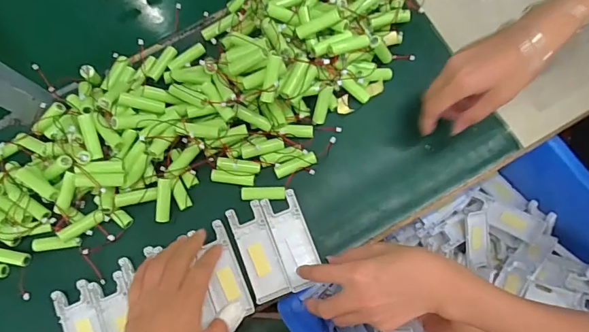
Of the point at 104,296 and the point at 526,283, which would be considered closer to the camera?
the point at 104,296

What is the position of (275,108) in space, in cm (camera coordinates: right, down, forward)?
(-2.2, -6.5, 46.5)

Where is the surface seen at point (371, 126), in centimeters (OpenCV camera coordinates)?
(9.1, -4.7, 48.8)

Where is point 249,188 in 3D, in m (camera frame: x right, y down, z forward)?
(-0.051, 0.026, 0.463)

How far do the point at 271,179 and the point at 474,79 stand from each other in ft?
0.77

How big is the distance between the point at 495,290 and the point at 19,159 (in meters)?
0.54

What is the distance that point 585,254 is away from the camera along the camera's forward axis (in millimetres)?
581

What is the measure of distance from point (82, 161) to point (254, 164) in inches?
7.04

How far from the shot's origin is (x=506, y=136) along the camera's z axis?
19.04 inches

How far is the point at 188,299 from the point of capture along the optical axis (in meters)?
0.35

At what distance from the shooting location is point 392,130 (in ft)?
1.59

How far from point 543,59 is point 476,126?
0.456ft

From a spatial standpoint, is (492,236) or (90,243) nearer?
(90,243)

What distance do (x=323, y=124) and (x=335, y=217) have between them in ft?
0.36

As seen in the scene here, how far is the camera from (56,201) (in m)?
0.44

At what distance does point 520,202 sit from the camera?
2.061ft

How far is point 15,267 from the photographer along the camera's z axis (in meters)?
0.46

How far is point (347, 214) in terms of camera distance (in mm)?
467

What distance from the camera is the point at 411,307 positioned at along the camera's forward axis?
1.172 ft

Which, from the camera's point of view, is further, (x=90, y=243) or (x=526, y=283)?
(x=526, y=283)

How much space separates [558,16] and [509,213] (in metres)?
0.34
